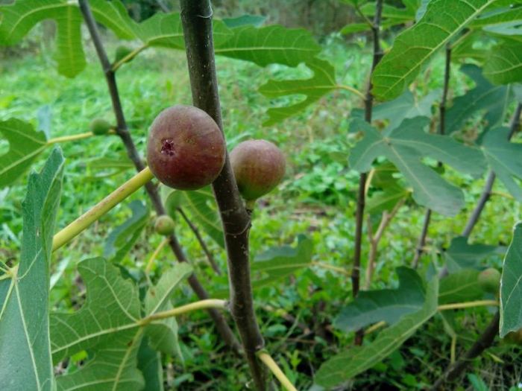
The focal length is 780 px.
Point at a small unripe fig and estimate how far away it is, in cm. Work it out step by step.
Location: (185, 148)
Edge pixels: (174, 106), (196, 188)
Apparent size = sqrt((196 - 174)^2 + (188 - 106)^2) = 85 px
Physical size: about 4.4 cm
Depth = focal length * physical size / apparent size = 780 * 4.4 / 85 = 40.4 cm
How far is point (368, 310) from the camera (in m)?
0.697
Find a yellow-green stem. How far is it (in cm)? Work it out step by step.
Location: (101, 208)
Edge pixels: (52, 246), (150, 171)
Apparent size = sqrt((150 - 52)^2 + (246 - 171)^2) = 123 px
Physical size: about 6.5 cm
Depth = focal length * physical size / apparent size = 780 * 6.5 / 123 = 41.2 cm
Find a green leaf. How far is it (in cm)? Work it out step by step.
Location: (412, 157)
Edge pixels: (350, 127), (479, 173)
Apparent size = sqrt((479 - 350)^2 + (173 - 127)^2) = 137 px
Physical size: about 11.2 cm
Depth = focal length * physical size / apparent size = 780 * 11.2 / 137 = 63.8 cm
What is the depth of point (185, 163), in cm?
39.6
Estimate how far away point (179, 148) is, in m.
0.396
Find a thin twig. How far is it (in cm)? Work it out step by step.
Location: (441, 131)
Edge pixels: (416, 267), (450, 46)
Apparent size = sqrt((450 - 416)^2 + (267 - 46)^2) = 224 px
Physical size: about 23.9 cm
Depth = focal length * physical size / apparent size = 780 * 23.9 / 224 = 83.2 cm
